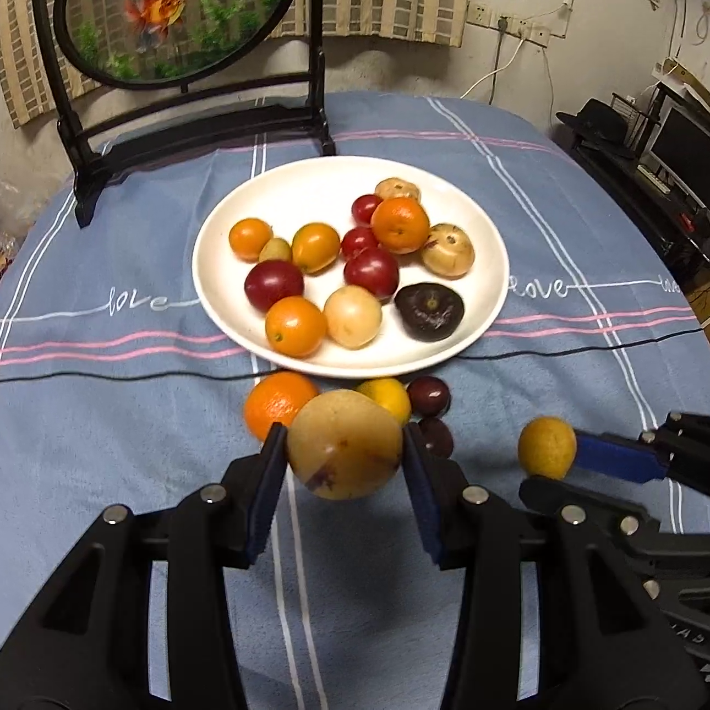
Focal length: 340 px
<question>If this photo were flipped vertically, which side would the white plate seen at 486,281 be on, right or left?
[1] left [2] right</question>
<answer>[2] right</answer>
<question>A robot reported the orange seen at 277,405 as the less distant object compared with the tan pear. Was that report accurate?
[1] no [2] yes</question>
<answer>[1] no</answer>
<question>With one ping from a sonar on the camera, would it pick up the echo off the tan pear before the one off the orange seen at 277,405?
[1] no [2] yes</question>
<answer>[2] yes</answer>
